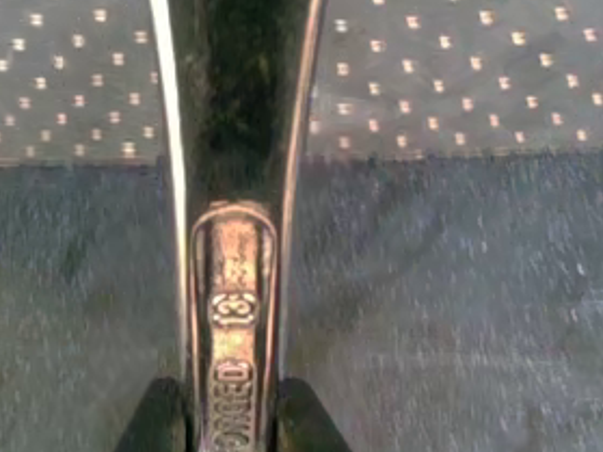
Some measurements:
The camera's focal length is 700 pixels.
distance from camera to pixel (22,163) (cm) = 34.8
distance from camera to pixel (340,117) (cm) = 31.2
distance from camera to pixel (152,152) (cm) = 33.9
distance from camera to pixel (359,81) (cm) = 29.0
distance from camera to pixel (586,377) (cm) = 29.8
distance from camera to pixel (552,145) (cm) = 33.1
